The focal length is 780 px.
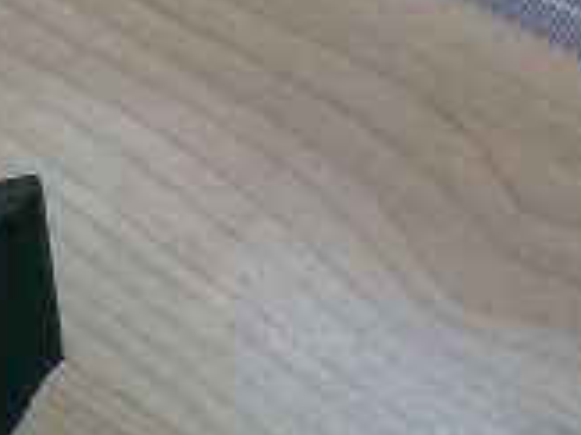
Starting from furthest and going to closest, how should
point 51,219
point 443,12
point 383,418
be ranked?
point 443,12 > point 51,219 > point 383,418

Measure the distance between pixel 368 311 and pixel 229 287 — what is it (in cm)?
2.7

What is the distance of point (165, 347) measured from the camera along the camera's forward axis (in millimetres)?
145

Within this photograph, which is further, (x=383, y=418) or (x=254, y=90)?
(x=254, y=90)

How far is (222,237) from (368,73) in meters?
0.05

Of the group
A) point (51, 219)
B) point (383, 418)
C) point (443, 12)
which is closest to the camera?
point (383, 418)

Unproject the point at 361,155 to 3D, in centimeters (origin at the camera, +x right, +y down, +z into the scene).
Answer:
(1.5, -1.3, 16.3)

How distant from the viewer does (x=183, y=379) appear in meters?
0.14

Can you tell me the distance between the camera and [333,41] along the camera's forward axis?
17.8cm

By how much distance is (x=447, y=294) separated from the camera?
0.485 feet

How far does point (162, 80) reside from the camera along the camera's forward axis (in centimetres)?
17.4

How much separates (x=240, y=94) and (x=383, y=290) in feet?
0.18

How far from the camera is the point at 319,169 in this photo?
162 mm

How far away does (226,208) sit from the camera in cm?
15.8

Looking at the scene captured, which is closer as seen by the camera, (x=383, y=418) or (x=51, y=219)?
(x=383, y=418)

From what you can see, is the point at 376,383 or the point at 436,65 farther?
the point at 436,65

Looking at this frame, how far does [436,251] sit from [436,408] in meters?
0.03

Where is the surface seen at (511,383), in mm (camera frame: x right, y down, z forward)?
(40, 30, 140)

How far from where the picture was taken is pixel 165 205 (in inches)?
6.25

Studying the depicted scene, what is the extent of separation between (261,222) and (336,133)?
2.6 centimetres

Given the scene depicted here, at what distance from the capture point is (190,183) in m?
0.16

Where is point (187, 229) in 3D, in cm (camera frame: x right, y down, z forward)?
(-2.0, 0.2, 15.6)

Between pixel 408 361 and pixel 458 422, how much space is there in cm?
1.4
